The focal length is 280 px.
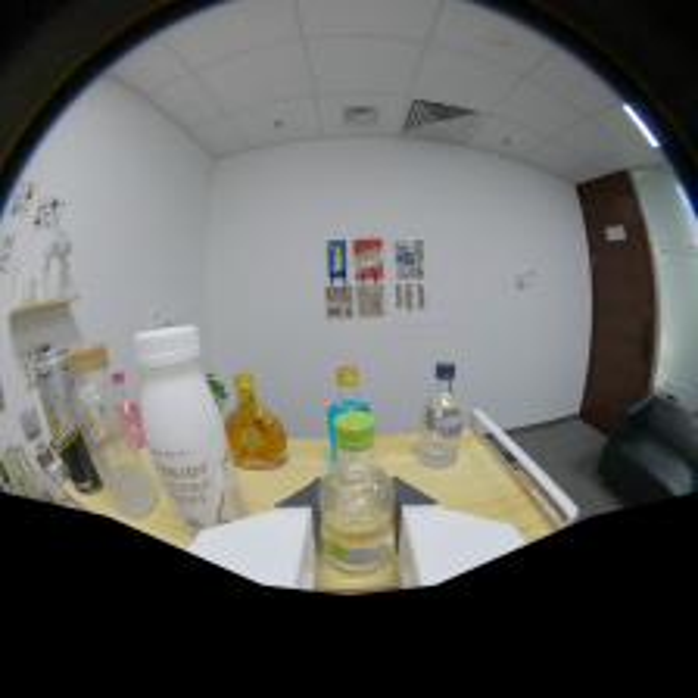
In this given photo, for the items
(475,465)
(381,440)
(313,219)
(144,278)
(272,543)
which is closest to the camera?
(272,543)

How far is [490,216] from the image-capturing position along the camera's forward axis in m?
1.772

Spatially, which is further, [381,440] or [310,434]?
[310,434]

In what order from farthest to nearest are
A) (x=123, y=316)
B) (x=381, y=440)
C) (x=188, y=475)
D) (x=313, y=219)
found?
1. (x=313, y=219)
2. (x=123, y=316)
3. (x=381, y=440)
4. (x=188, y=475)

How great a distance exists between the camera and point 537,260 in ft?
5.996

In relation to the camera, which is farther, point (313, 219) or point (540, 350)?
point (540, 350)

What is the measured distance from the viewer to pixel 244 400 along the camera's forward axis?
23.3 cm

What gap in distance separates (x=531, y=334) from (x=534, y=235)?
88.4 cm

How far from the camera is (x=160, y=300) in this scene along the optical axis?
1291 mm

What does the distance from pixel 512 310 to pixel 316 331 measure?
157.7 centimetres

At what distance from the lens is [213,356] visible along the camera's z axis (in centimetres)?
198.5

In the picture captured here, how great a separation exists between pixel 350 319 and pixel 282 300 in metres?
0.515

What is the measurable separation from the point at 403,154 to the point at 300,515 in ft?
7.594

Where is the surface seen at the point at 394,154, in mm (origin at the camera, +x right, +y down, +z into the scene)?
(351, -1538, 1693)

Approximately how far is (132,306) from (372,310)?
154.3 centimetres

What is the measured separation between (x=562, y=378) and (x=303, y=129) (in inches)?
123.71

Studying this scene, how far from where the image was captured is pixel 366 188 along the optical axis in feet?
5.761

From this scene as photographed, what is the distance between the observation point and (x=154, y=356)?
108 millimetres

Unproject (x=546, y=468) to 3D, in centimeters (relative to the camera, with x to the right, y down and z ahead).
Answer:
(152.5, 91.2, 152.5)

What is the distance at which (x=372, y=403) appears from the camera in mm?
2054

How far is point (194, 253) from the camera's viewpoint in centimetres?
164.8

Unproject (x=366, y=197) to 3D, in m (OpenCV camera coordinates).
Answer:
(0.124, -1.122, 1.769)

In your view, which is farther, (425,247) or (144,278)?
(425,247)
